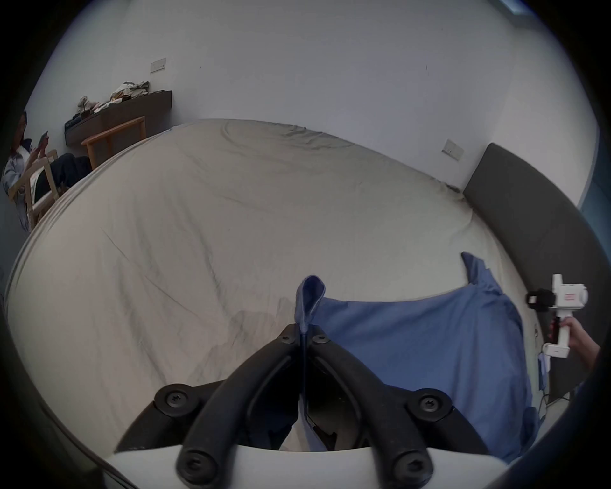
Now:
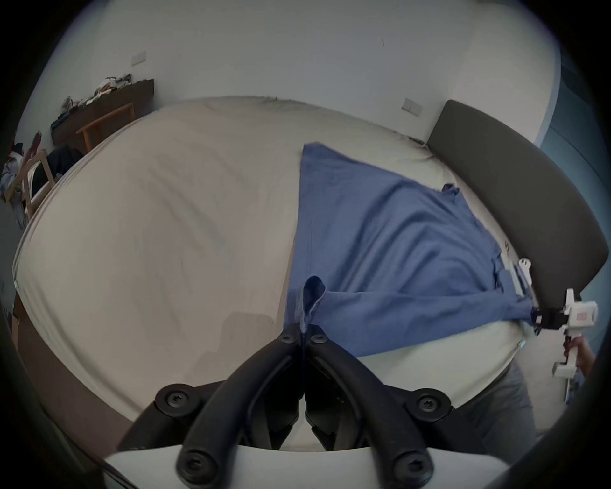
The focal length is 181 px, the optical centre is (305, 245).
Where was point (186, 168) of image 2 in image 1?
[156, 301]
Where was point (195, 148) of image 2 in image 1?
[174, 245]
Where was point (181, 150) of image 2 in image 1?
[157, 244]
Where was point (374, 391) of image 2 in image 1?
on the gripper
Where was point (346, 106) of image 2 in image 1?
[381, 145]
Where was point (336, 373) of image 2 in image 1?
on the gripper
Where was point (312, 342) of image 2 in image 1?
on the gripper
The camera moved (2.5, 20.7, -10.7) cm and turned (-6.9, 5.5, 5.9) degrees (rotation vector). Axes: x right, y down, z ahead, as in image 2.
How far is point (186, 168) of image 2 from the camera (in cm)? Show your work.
Match in image 1: (156, 301)
Lens distortion: too large to triangulate
Depth by eye: about 26.2 cm
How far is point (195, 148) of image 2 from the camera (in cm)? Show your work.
Match in image 1: (174, 245)
Lens distortion: too large to triangulate
Depth by eye: about 31.1 cm
